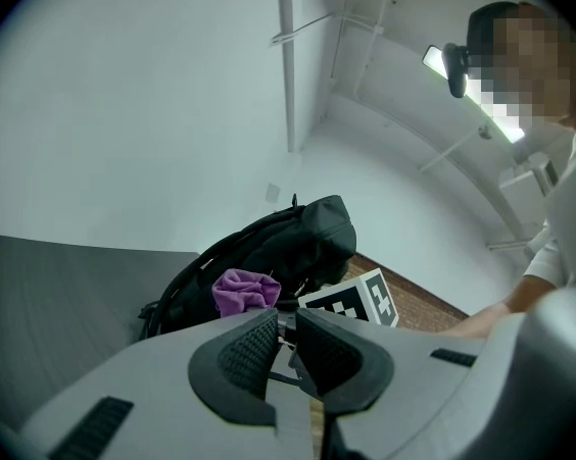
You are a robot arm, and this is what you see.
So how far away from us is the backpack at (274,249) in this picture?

It's about 25.9cm away.

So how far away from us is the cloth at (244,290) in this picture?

It's about 22.2cm away.

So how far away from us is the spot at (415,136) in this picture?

It's about 158.1cm away.

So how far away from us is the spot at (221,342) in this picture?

It's about 5.9cm away.

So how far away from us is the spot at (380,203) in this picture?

It's about 185.5cm away.

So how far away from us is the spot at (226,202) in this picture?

It's about 106.7cm away.

